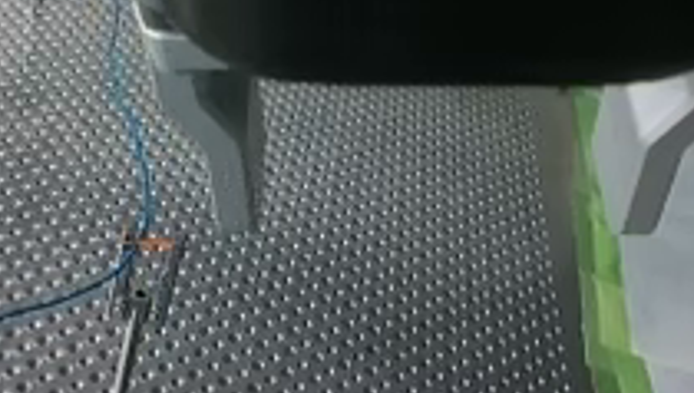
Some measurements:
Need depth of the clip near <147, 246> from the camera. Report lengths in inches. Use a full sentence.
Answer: In camera coordinates, the clip near <147, 246> has a depth of 20.9in.
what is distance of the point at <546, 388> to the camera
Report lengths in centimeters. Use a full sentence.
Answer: The point at <546, 388> sits 74.9cm from the camera.
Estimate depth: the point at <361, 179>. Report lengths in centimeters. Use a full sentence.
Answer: Seen from the camera, the point at <361, 179> lies at a depth of 88.6cm.
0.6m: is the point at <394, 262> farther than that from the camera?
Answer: yes
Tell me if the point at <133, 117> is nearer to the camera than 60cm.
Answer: no
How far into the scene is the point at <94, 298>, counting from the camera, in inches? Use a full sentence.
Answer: The camera sees the point at <94, 298> at a depth of 27.5in.
